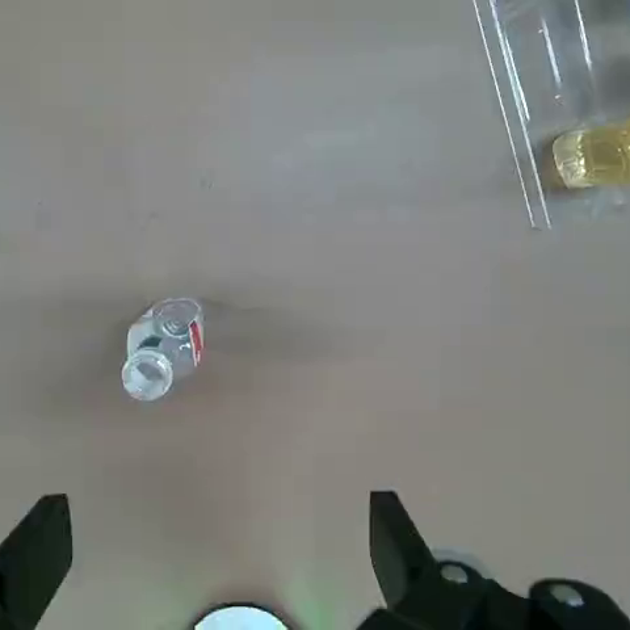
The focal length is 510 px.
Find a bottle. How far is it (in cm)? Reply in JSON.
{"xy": [628, 151], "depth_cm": 46.5}
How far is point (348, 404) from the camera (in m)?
0.625
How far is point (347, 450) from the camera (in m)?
0.638
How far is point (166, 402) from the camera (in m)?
0.628
